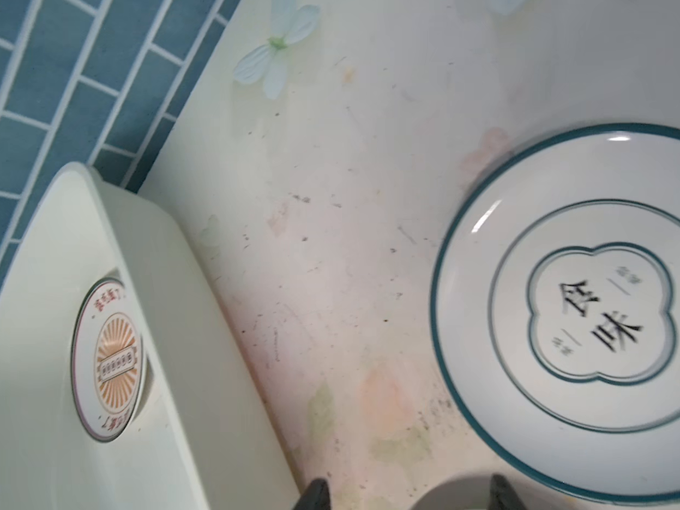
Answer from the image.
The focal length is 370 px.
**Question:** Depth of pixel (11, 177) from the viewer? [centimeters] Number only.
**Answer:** 47.6

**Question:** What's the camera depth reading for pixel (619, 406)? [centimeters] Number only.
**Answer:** 16.9

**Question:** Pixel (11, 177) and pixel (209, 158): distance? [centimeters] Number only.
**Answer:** 21.8

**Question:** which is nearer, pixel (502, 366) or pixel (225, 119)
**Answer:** pixel (502, 366)

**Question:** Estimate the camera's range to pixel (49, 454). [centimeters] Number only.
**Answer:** 47.8

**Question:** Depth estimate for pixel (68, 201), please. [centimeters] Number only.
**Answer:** 44.5

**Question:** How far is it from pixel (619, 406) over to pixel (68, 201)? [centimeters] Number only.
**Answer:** 52.1

